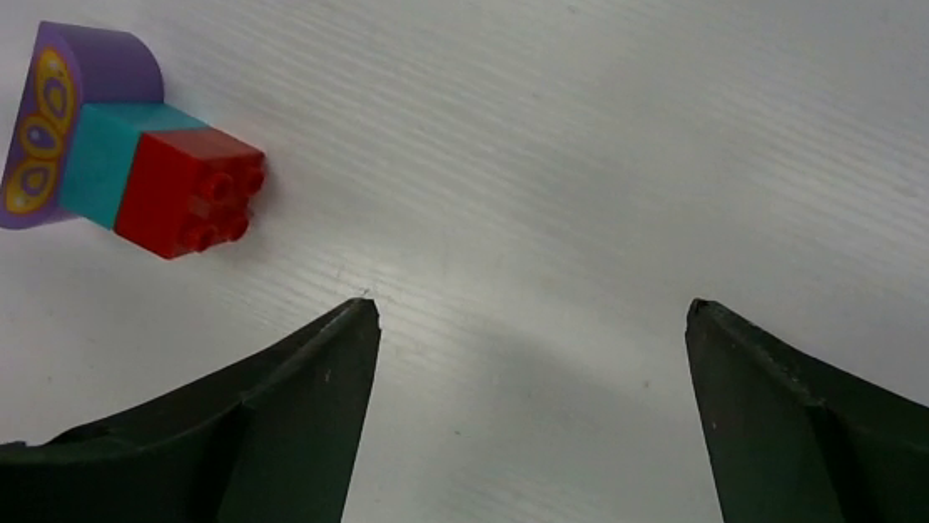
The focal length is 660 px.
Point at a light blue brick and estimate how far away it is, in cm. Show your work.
Position in the image: (109, 131)
Endpoints: (63, 206), (154, 104)
Size in the image = sqrt((154 - 63)^2 + (206 - 104)^2) = 137 px
Real size ≈ 3.9 cm
Distance = focal length * real size / size in the image = 660 * 3.9 / 137 = 18.8 cm
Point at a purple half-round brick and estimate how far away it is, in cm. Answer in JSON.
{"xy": [112, 66], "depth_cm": 19.0}
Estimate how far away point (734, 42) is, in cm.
17.6
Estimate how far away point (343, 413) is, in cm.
12.6
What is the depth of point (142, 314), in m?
0.23
